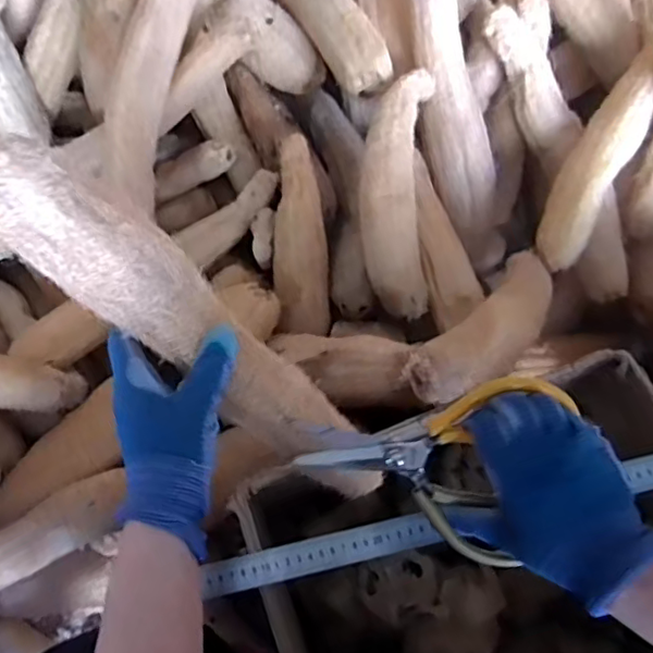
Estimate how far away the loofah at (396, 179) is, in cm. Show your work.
Edges: (401, 75), (393, 316)
Physical size ≈ 28.5 cm
Size in the image = √((401 - 393)² + (316 - 75)²) = 241 px
Focal length ≈ 630 px
Depth = focal length × physical size / size in the image = 630 × 28.5 / 241 = 74.5 cm
